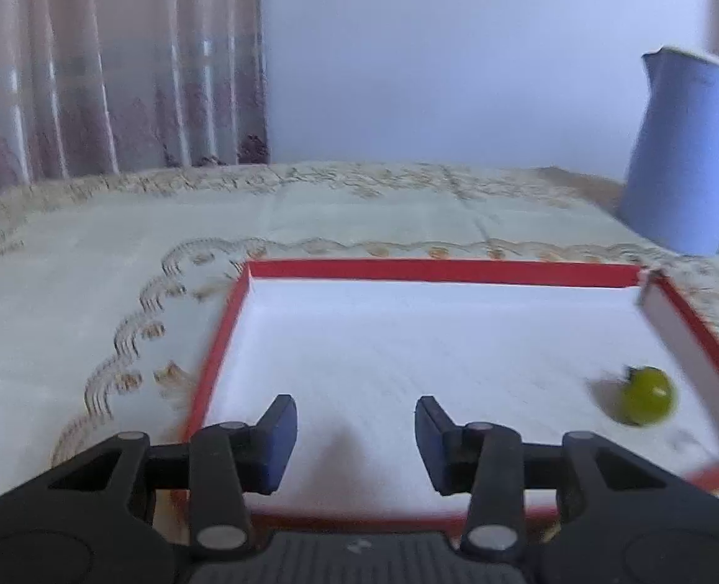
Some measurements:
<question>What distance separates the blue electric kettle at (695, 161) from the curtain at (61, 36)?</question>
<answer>Around 1.065 m.</answer>
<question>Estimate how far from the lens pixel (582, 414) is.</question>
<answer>Around 0.243 m.</answer>
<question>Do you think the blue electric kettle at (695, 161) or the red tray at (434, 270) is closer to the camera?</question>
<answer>The red tray.</answer>
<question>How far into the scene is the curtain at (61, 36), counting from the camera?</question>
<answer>Around 0.673 m.</answer>
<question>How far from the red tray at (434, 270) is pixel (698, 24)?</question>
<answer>Around 0.999 m.</answer>
